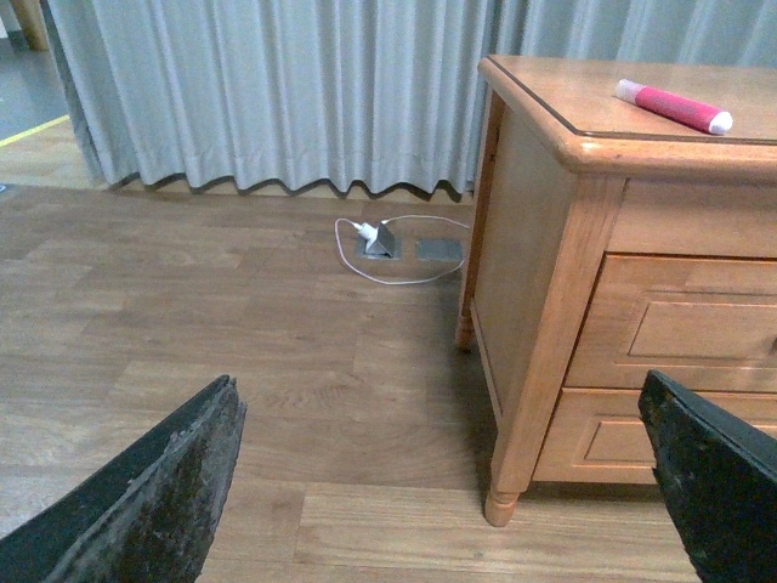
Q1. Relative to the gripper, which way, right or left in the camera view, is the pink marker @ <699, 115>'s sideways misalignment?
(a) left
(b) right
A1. b

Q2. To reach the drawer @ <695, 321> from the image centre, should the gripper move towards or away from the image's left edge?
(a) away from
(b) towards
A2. a

